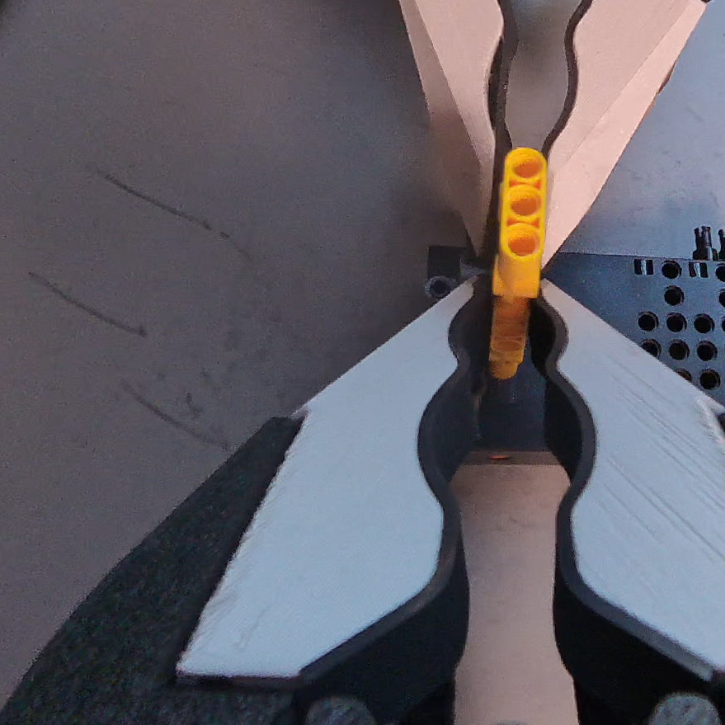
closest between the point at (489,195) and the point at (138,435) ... point at (489,195)
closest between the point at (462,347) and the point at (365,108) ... point at (462,347)
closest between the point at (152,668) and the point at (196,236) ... point at (152,668)
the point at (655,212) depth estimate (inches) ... 8
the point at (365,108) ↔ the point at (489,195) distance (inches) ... 4
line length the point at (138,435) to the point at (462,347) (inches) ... 4
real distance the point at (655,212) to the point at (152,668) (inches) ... 8
